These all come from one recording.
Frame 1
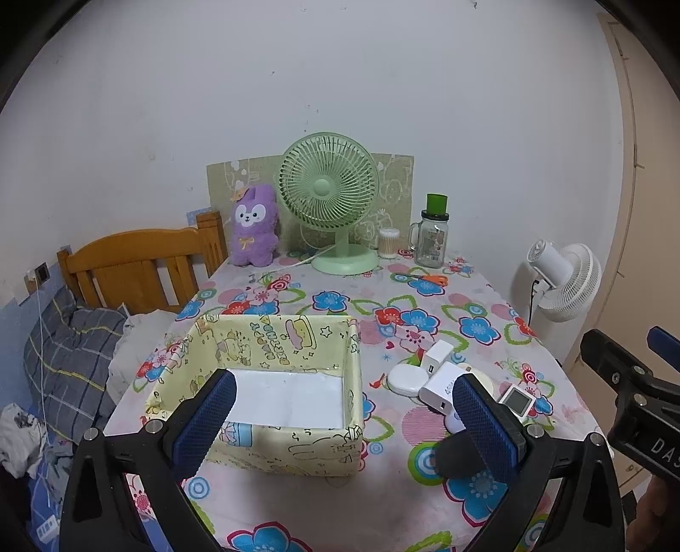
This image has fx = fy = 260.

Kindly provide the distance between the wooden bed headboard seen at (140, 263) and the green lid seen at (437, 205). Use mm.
954 millimeters

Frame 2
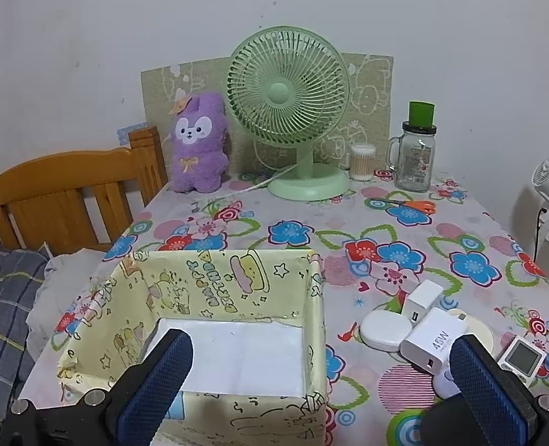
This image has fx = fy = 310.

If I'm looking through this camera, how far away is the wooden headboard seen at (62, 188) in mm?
765 millimeters

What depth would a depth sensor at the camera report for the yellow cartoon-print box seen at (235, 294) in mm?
301 millimeters

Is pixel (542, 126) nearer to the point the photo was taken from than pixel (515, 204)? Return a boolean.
true

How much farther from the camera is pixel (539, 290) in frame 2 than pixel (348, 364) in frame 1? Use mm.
54 millimeters

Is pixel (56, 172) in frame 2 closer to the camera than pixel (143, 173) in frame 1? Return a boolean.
false

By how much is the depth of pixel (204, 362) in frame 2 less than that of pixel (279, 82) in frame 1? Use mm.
231 millimeters

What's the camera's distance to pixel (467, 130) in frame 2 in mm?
655 millimeters

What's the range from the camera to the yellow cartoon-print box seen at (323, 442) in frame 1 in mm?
169 millimeters

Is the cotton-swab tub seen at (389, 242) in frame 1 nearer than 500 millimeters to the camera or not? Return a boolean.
false

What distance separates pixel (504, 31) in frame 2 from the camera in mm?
509 millimeters

